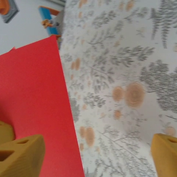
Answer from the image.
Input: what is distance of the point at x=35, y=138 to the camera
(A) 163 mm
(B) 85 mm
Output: B
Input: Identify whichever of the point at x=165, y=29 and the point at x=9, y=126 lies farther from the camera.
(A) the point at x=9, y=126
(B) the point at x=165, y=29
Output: B
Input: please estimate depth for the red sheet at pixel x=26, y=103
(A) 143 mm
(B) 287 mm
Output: A
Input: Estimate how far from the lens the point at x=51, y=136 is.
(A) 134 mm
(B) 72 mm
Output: A
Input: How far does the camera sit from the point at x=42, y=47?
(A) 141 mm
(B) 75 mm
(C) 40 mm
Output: A
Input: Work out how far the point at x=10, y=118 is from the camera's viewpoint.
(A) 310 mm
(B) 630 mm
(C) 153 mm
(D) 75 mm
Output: C
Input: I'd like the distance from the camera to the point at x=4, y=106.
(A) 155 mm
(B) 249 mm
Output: A
